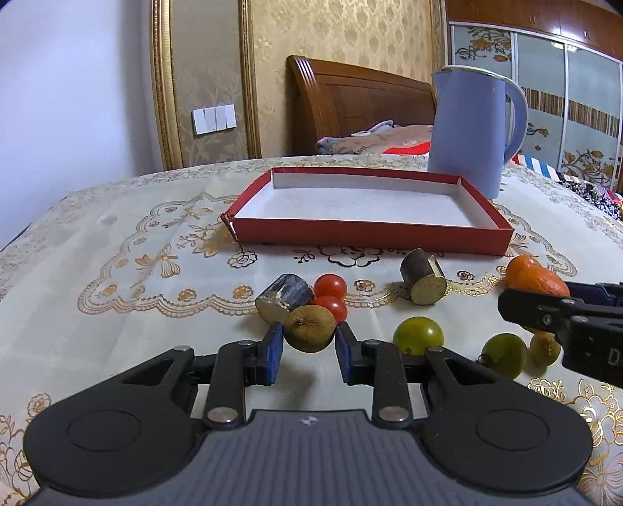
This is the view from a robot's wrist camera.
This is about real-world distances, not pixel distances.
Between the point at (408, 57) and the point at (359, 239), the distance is 95.0 inches.
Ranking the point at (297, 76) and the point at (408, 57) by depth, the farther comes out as the point at (408, 57).
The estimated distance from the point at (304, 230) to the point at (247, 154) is 36.5 inches.
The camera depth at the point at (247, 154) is 43.4 inches.
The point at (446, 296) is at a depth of 9.4 inches.
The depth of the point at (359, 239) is 11.8 inches.
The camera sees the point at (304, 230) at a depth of 11.8 inches.
